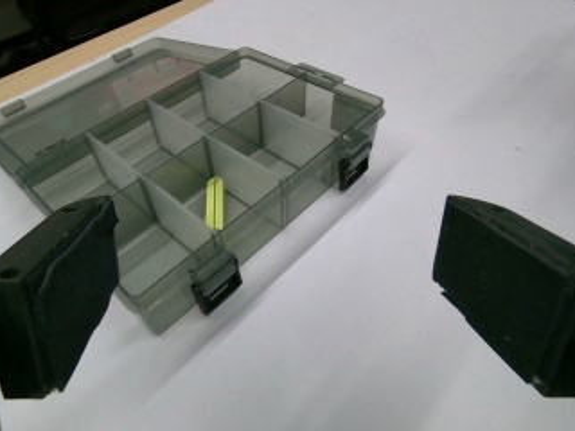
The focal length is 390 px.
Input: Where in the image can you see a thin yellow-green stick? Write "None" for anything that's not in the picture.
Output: 212,202
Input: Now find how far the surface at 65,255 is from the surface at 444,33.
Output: 443 millimeters
